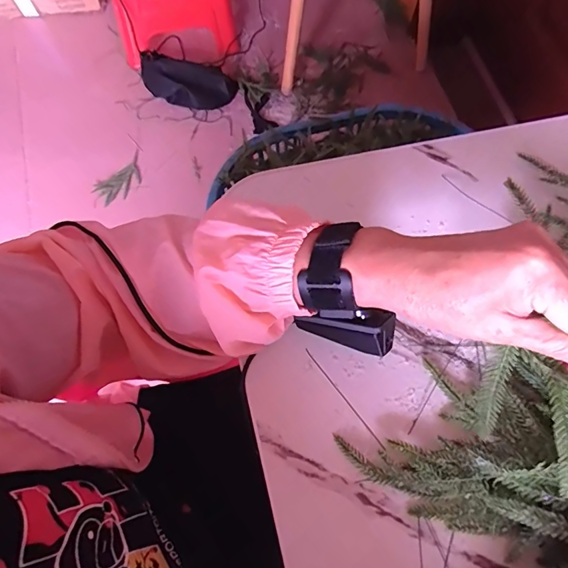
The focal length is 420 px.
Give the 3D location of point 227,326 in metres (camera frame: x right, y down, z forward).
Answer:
(-0.037, 0.028, 0.278)

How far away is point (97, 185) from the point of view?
121.4cm

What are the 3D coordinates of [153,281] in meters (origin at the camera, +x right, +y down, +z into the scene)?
(-0.088, -0.002, 0.287)

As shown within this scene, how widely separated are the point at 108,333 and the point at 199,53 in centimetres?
137.2

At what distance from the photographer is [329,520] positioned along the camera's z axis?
288mm

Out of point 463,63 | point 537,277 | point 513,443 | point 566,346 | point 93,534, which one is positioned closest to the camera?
point 537,277

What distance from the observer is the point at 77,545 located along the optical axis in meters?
0.230

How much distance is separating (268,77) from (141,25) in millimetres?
391

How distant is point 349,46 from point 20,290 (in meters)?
1.460

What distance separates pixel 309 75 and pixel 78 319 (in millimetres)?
1362

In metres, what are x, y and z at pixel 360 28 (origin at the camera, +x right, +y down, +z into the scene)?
(0.297, -0.983, 1.642)

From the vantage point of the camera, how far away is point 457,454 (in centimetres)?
29.1

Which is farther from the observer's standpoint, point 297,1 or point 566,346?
point 297,1

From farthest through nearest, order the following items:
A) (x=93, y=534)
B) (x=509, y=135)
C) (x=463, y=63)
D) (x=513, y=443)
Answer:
(x=463, y=63) → (x=509, y=135) → (x=513, y=443) → (x=93, y=534)

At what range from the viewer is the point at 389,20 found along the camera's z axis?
57.96 inches

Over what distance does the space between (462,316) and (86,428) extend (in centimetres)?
24.0

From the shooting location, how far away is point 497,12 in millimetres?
1436

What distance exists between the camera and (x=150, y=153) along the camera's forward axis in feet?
4.221

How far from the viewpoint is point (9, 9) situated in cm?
143.1

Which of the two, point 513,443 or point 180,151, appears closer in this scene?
point 513,443

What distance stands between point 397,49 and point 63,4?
114.1 cm

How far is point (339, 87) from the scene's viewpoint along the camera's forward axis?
4.478ft

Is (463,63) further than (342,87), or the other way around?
(463,63)
